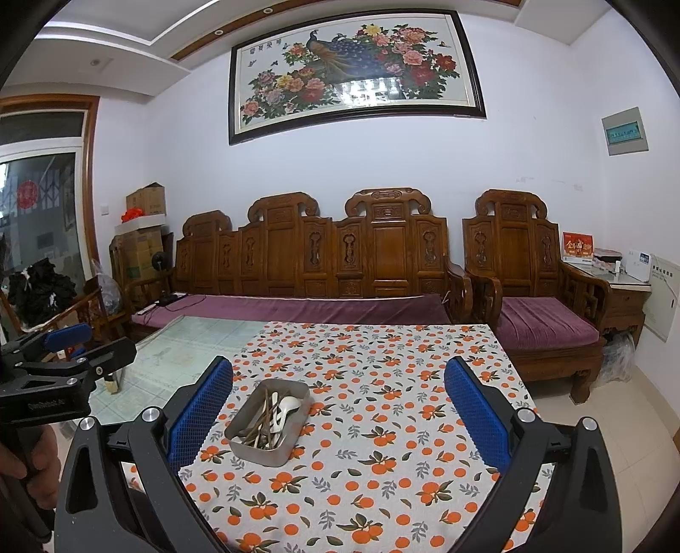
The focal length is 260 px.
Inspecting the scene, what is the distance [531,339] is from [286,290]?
1431mm

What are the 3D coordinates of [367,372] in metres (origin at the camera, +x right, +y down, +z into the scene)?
(0.077, 0.226, 0.663)

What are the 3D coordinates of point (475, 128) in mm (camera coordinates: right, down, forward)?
(856, -990, 1253)

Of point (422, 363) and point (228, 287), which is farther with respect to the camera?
point (228, 287)

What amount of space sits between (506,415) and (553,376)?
1.233 meters

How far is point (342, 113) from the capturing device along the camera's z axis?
1.424 meters

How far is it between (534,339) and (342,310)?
94.9cm

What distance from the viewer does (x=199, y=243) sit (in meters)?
1.877

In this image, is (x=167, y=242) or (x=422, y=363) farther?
(x=167, y=242)

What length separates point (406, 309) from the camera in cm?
131.3

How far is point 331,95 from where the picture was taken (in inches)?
55.00

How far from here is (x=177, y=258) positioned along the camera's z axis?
6.377 feet

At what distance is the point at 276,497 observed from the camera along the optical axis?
319 mm

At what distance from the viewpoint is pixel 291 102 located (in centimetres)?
146.5

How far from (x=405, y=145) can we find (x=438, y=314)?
3.346 ft

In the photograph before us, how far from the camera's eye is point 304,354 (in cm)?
77.6

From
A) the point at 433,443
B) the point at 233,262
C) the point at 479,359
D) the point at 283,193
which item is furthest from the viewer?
the point at 233,262
